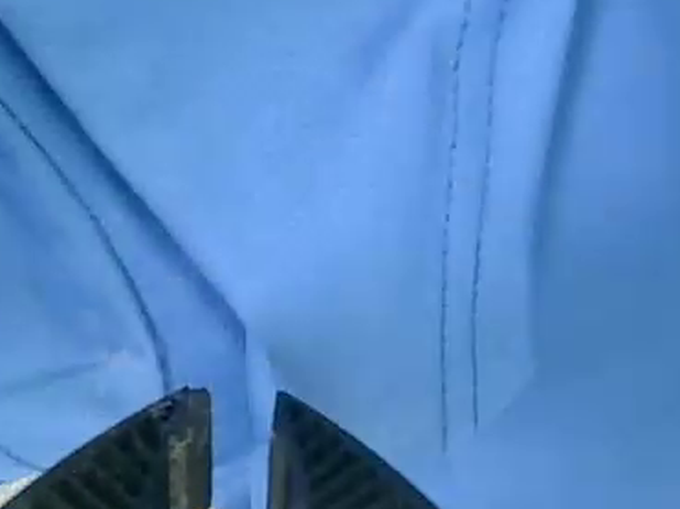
<question>Estimate, in the real 3D scene, the distance from point (189,251) to the blue shirt located at (307,116). In centimeters, please.</question>
<answer>About 3.2 cm.</answer>
<question>Tell me how far into the scene point (400,361) sits, measured from the camera. In centimeters, please.</question>
<answer>About 15.8 cm.</answer>
<question>Compute the depth of the blue shirt located at (307,116) in camera coordinates. In centimeters, please.</question>
<answer>About 13.7 cm.</answer>
<question>What's the z-distance of point (616,152) from the camera? In centimeters, please.</question>
<answer>About 14.4 cm.</answer>
<question>Distance from point (79,339) to point (400,361)? In centimeters, please.</question>
<answer>About 6.1 cm.</answer>
<question>Is the gap between the camera and point (79,339) smaller than 40 cm?</question>
<answer>Yes.</answer>
<question>What's the distance to point (189,251) from the camera position? In centimeters, please.</question>
<answer>About 14.5 cm.</answer>
<question>Which one is farther, camera-wise: point (448,22) or point (543,422)?</question>
<answer>Point (543,422).</answer>
